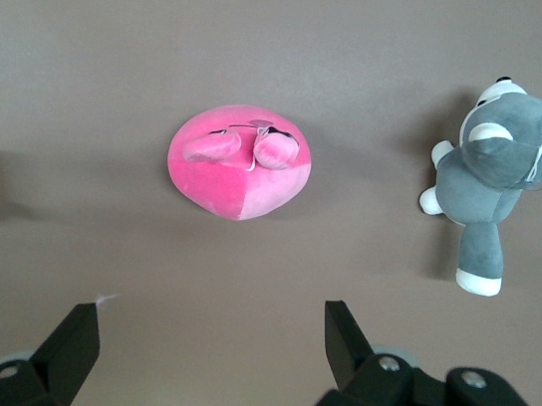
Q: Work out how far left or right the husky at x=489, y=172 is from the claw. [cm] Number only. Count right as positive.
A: +31.2
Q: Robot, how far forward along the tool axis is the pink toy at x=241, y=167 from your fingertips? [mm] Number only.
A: 279
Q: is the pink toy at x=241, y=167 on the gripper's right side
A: yes
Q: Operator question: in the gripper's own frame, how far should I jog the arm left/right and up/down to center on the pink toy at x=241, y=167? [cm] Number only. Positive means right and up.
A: [+1.8, +2.9]
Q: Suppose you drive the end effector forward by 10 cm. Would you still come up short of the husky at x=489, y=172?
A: yes
